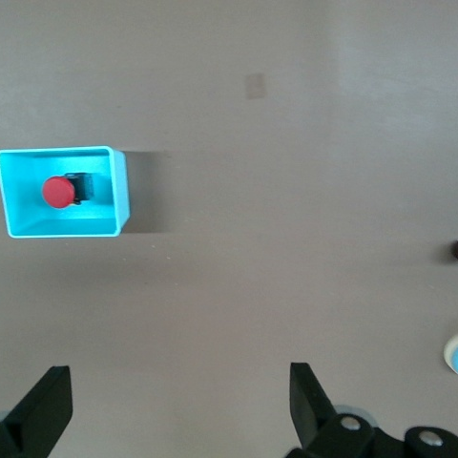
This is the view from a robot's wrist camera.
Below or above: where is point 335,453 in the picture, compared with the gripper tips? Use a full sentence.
Point 335,453 appears below the gripper tips in the picture.
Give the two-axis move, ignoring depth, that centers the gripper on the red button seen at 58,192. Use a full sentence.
Move 166 mm to the left and 86 mm up to align with the red button seen at 58,192.
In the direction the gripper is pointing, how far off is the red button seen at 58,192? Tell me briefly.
Approx. 282 mm.
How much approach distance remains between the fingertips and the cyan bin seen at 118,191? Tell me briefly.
Approximately 302 mm.
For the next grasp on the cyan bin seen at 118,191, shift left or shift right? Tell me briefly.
Going by the photo, left.
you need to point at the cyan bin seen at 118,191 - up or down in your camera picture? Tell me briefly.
Up, in the camera frame.
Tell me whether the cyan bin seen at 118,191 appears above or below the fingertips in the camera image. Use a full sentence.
The cyan bin seen at 118,191 appears above the fingertips in the camera image.
